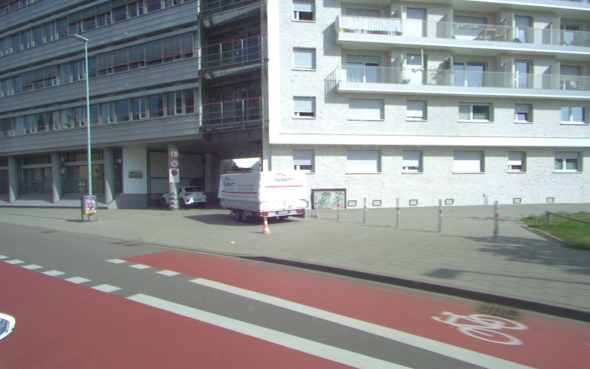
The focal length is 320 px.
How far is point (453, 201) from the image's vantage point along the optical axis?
68.3 feet

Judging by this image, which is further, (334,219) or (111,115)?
(111,115)

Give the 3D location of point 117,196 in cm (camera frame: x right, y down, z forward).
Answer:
(-1302, 83, 2366)

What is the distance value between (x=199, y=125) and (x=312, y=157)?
7.12 m

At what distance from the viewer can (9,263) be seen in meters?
6.85

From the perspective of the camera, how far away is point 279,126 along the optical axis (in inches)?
744

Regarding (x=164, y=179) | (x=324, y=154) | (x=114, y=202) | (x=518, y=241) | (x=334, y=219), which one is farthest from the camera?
(x=164, y=179)

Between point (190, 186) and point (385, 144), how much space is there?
13.5 meters

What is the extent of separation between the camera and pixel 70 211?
69.2 ft

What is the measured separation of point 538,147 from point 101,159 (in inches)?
1223

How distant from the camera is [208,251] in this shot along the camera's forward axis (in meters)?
8.37

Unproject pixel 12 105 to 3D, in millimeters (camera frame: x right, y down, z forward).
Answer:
(-23729, -6343, 27374)

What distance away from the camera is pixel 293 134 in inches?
747

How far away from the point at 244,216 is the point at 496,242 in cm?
920

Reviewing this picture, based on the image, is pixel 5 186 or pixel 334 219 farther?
pixel 5 186

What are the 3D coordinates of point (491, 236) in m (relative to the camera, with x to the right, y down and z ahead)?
(5.33, 1.36, 8.64)

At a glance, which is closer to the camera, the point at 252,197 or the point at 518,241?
the point at 518,241

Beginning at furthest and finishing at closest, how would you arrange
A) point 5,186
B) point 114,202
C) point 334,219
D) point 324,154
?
1. point 5,186
2. point 114,202
3. point 324,154
4. point 334,219

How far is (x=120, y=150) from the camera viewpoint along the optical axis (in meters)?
24.0

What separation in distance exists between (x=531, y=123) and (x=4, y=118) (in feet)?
135

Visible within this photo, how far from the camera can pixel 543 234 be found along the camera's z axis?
9.18m

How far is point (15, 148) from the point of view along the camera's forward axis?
27.3 meters

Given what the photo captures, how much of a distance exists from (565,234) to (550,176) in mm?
16938
